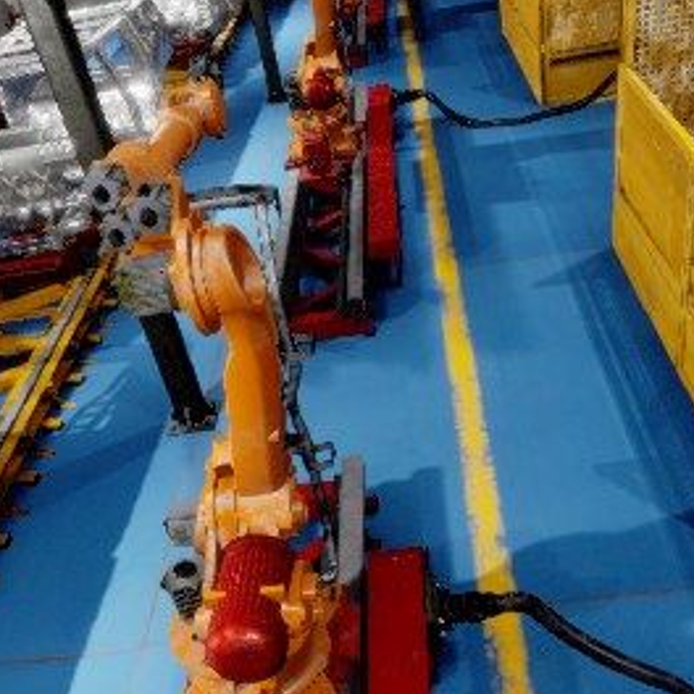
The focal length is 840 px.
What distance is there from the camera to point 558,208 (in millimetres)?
8431

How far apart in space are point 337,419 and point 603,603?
8.11ft

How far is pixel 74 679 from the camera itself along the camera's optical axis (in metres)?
4.43

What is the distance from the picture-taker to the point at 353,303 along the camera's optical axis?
6.99 m

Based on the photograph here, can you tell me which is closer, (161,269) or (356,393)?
(161,269)

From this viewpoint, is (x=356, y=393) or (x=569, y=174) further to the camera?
(x=569, y=174)

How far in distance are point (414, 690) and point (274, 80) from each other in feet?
36.5

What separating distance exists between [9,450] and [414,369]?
9.95ft

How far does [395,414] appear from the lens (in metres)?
6.02

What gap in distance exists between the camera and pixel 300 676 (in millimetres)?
3582

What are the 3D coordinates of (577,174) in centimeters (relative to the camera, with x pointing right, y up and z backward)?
(239, 170, -905)

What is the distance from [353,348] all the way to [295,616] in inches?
156

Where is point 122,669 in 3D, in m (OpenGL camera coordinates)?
(-1.24, -1.79, -4.44)

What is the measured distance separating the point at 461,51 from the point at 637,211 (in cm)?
788

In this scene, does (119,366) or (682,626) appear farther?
(119,366)

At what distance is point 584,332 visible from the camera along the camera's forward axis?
21.3 ft

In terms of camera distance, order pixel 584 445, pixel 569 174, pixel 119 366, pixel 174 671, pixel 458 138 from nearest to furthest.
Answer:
pixel 174 671 → pixel 584 445 → pixel 119 366 → pixel 569 174 → pixel 458 138

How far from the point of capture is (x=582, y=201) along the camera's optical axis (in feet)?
27.9

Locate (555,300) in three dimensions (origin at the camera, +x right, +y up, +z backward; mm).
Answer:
(1711, 325, -6966)

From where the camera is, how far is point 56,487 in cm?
599

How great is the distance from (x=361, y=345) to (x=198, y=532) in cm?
354

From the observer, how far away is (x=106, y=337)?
783cm

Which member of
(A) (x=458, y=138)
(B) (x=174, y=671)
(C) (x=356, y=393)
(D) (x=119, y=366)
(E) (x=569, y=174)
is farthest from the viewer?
(A) (x=458, y=138)
